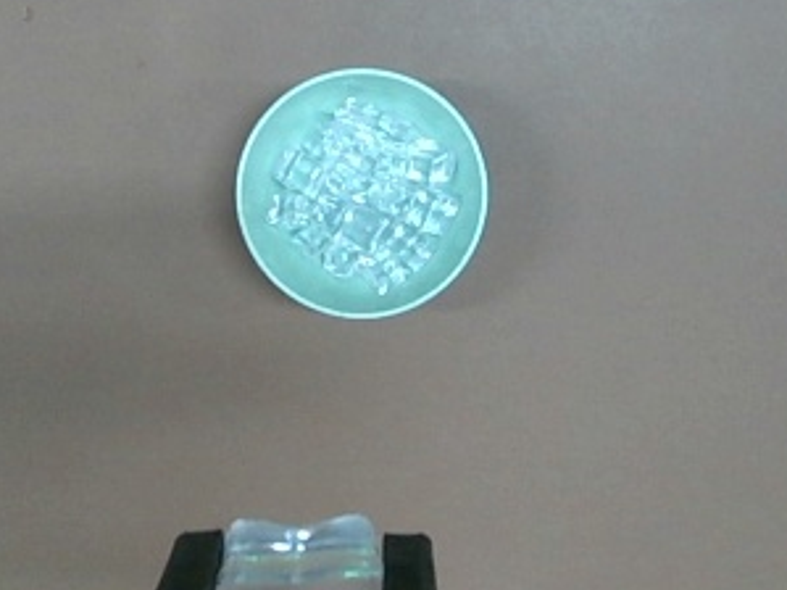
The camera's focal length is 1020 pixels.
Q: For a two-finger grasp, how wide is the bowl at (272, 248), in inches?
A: I'd put it at 5 in.
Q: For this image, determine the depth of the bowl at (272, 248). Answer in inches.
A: I'd estimate 22 in.
